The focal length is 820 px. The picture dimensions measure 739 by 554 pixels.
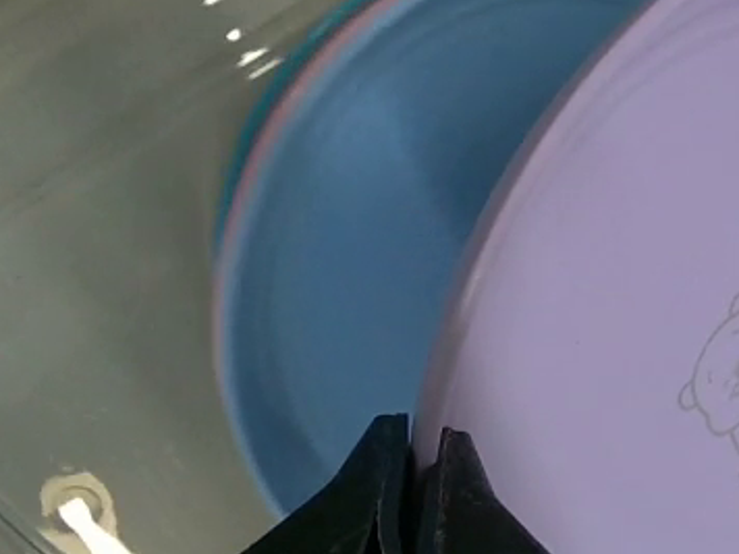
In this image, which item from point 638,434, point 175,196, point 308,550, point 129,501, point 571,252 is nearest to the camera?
point 308,550

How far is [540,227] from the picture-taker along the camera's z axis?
141mm

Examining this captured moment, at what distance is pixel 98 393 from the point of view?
273mm

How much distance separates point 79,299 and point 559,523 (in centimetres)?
16.9

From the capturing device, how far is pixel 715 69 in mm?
146

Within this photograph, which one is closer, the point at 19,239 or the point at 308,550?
the point at 308,550

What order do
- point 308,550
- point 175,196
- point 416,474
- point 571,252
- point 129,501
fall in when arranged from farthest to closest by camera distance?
point 129,501 → point 175,196 → point 571,252 → point 416,474 → point 308,550

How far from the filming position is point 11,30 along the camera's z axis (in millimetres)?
240

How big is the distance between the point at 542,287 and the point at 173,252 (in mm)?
151

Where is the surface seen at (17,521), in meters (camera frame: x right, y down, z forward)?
(-0.118, 0.083, 0.281)

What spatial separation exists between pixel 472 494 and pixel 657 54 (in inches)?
3.27

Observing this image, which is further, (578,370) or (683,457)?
(683,457)

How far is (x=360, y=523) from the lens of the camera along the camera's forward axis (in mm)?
93

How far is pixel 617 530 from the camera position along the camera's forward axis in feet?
0.571

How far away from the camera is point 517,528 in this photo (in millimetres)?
90

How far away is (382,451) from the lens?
0.400 ft

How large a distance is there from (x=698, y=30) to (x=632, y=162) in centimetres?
2.5

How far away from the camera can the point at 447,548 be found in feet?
0.277

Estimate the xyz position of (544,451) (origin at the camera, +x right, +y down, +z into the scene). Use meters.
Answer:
(0.035, 0.035, 0.158)

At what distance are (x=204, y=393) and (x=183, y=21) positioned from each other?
0.117 metres

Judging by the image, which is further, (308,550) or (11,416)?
(11,416)

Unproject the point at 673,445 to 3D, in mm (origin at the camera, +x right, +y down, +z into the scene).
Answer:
(68, 37, 174)
